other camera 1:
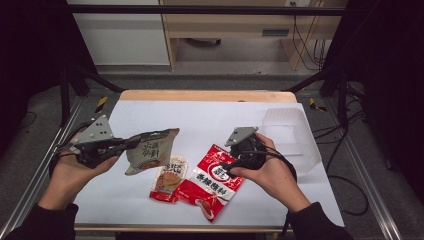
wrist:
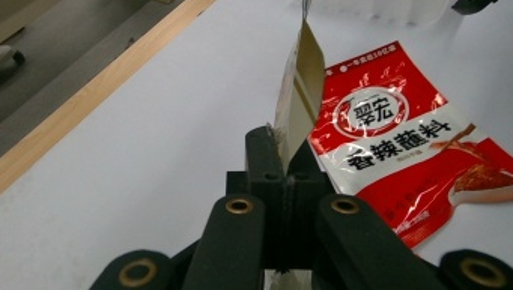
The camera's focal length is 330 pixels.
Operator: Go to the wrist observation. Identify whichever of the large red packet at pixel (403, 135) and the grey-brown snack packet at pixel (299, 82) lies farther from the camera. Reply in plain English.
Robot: That would be the large red packet.
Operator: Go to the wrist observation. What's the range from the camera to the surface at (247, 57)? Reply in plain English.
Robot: Maybe 469 millimeters.
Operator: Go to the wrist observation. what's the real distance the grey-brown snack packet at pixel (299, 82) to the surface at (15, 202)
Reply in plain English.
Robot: Roughly 432 millimeters.
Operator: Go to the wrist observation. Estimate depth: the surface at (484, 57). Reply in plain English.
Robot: Depth: 404 millimeters.
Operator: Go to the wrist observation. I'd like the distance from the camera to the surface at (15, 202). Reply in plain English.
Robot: It's roughly 385 millimeters from the lens.
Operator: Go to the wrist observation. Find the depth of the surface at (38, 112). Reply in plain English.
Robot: 1395 millimeters, roughly.
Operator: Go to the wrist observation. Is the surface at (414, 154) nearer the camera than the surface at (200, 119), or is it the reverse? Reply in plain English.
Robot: The surface at (414, 154), I think.
